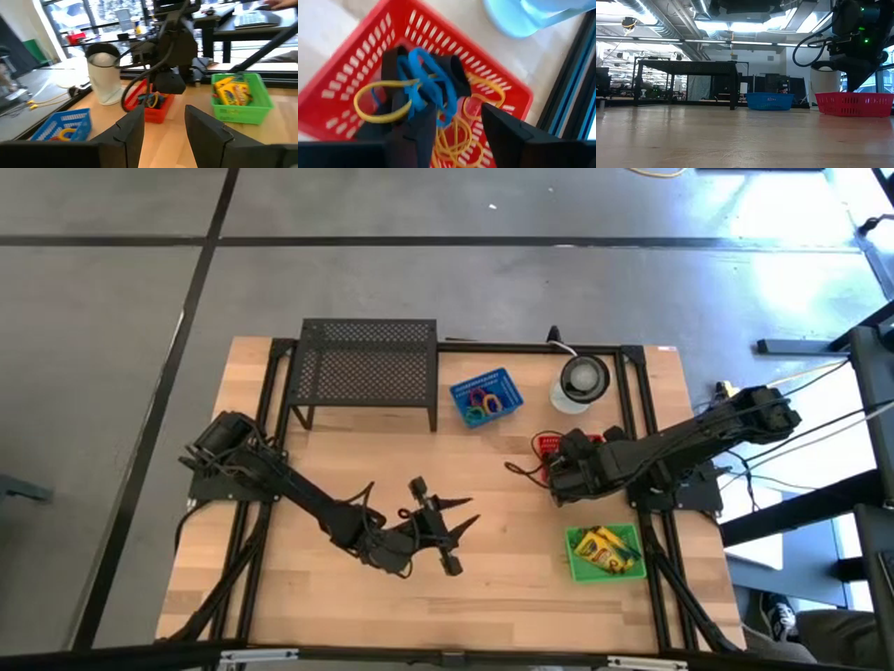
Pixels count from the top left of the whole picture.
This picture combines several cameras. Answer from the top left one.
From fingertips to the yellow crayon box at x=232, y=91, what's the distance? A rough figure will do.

317 mm

